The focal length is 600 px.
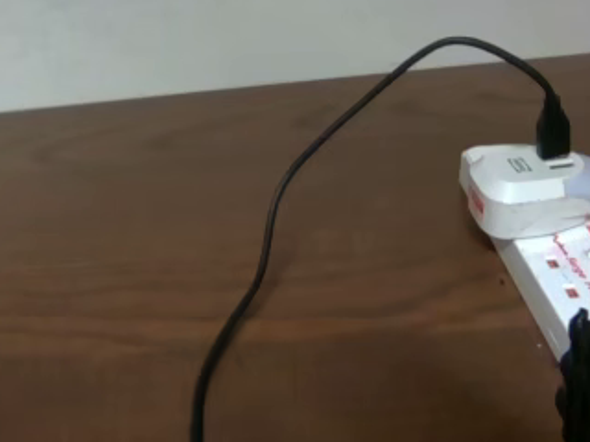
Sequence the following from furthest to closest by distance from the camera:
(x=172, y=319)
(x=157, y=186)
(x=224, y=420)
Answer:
(x=157, y=186) → (x=172, y=319) → (x=224, y=420)

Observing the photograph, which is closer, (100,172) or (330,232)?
(330,232)

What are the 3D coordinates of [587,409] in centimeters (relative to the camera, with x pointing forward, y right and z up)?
(8.8, 4.1, -2.6)

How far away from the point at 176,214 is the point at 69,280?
91 millimetres

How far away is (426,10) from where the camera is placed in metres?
0.57

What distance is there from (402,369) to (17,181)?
36.5 centimetres

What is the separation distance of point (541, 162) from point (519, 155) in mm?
12

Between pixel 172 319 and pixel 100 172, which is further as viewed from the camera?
pixel 100 172

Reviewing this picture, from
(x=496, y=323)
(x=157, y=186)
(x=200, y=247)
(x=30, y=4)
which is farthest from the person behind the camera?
(x=30, y=4)

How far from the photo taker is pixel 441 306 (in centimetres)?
33.9

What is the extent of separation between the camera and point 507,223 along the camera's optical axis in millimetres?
332

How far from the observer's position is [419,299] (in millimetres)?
345

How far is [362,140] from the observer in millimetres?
500

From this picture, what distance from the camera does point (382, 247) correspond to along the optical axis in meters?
0.39

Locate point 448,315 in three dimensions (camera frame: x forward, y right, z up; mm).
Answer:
(333, 82, -50)

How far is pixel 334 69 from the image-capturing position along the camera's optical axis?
60.4 centimetres

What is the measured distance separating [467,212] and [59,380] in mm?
271

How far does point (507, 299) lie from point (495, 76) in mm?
308

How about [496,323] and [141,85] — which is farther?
[141,85]

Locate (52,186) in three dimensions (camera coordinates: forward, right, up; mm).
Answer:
(484, -202, 28)

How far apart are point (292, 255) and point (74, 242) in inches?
6.24

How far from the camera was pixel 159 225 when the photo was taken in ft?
1.40

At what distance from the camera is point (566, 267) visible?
1.036 ft
